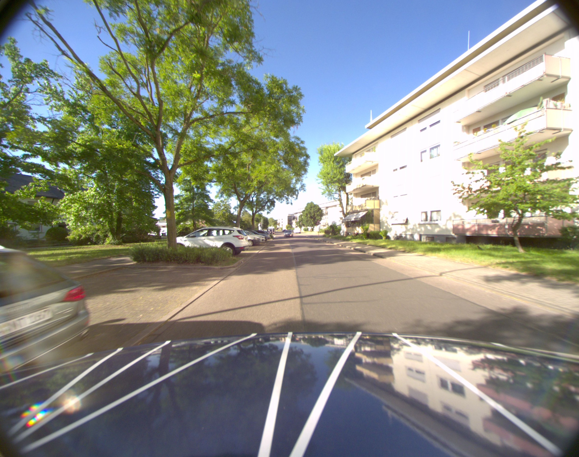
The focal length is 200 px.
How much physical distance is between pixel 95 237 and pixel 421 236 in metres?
33.1

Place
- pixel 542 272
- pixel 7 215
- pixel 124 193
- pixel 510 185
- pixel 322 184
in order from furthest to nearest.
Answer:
pixel 322 184 > pixel 124 193 > pixel 7 215 > pixel 510 185 > pixel 542 272

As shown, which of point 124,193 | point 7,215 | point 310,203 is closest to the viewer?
point 7,215

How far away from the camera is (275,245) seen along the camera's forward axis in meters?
20.3

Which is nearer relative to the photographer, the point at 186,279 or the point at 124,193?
the point at 186,279

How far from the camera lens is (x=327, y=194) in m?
30.3

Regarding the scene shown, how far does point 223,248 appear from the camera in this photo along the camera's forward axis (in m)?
9.66

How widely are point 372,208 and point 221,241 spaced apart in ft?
59.9

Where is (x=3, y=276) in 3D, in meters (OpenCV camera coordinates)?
(-2.87, 0.46, 2.03)

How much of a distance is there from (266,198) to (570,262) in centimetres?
3159

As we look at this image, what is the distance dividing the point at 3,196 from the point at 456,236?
2823 centimetres

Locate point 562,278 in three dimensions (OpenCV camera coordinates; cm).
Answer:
(734, 129, 549)

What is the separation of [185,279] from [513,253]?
1465 cm

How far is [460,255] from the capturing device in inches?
363

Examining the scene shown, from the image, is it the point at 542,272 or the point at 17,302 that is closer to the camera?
the point at 17,302

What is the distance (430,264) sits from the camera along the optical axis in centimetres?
853

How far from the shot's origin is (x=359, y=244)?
19114mm

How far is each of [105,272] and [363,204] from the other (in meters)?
22.9

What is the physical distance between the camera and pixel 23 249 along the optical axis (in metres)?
16.7

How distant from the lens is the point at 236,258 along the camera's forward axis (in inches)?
464

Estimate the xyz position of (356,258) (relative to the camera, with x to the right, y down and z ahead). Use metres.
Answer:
(3.64, 1.50, 11.17)

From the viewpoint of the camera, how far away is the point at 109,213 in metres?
19.1

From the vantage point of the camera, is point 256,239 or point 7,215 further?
point 256,239
